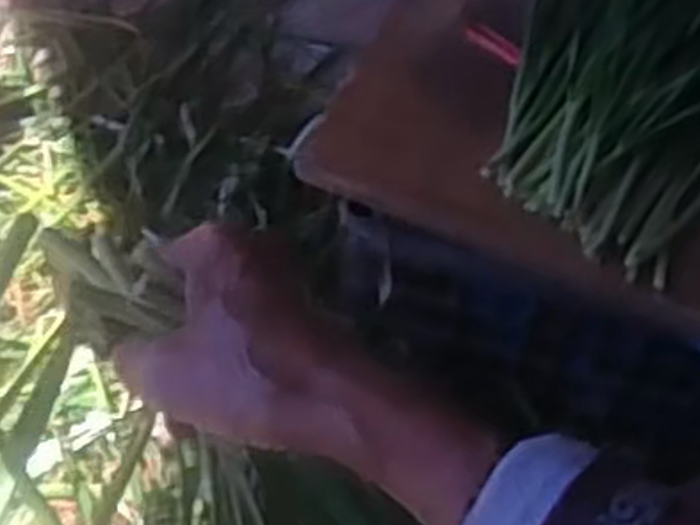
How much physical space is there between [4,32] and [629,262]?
2.522ft

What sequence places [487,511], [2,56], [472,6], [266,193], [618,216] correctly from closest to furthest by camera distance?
[487,511], [618,216], [472,6], [266,193], [2,56]

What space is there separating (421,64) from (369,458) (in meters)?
0.43

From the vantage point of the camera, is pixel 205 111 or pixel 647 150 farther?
pixel 205 111

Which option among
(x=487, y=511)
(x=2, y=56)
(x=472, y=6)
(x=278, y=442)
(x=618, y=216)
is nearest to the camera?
(x=487, y=511)

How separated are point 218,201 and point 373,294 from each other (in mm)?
268

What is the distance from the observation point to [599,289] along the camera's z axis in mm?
693

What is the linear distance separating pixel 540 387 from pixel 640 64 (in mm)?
257

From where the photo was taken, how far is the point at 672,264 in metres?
0.66

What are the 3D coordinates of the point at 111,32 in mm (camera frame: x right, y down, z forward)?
(-241, -235, 1159)

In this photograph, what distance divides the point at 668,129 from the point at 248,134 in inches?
19.30

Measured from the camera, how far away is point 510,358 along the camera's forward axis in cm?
80.7

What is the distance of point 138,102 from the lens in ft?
3.57

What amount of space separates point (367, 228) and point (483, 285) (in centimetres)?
9.2

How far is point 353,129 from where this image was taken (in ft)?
2.35

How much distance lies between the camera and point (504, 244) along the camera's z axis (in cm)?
69.7

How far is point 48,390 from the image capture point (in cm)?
43.7

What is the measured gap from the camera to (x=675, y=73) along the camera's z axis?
0.70 m

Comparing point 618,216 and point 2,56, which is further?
point 2,56

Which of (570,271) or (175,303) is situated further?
(570,271)

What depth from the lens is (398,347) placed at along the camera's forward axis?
2.574 ft

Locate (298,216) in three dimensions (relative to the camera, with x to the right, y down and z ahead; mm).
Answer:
(-45, -41, 988)

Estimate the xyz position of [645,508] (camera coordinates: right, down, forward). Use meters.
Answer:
(0.092, 0.077, 0.328)
